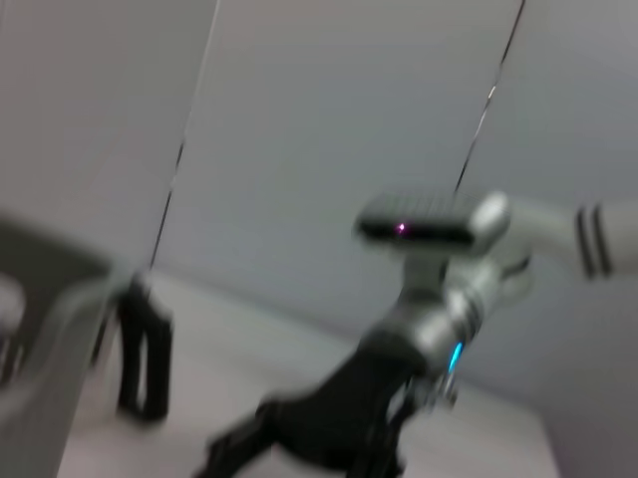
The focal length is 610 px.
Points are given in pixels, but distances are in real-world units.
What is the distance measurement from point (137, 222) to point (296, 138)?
0.254 meters

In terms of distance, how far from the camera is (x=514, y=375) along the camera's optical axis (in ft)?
2.696

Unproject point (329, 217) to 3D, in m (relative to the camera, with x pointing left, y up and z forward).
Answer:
(-0.024, 0.036, 0.842)

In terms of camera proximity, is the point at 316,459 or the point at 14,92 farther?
the point at 14,92

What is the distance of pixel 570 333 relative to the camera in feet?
2.617

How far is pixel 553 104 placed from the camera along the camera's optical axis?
772 millimetres

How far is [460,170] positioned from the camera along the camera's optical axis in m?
0.799

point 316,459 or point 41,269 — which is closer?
point 41,269

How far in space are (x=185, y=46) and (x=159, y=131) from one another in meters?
0.117

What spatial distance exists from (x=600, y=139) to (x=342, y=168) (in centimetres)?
32.6

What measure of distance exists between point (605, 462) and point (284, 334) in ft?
1.502

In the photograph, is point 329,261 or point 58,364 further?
point 329,261

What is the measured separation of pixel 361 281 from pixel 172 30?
1.356 ft

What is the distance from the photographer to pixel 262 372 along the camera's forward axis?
712 mm

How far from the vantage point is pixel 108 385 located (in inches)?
22.71

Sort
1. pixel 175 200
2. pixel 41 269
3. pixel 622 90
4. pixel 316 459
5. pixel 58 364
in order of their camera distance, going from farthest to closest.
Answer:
pixel 175 200 → pixel 622 90 → pixel 316 459 → pixel 41 269 → pixel 58 364

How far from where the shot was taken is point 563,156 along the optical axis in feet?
2.548

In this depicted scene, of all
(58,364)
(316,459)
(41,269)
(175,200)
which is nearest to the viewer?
(58,364)

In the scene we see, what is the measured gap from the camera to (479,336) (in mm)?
823

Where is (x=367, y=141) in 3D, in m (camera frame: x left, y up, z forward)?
(-0.074, 0.137, 0.816)

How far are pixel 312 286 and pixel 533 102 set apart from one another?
0.379 meters

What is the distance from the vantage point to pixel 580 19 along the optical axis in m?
0.755

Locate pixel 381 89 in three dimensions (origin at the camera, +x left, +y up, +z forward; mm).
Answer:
(-91, 204, 802)
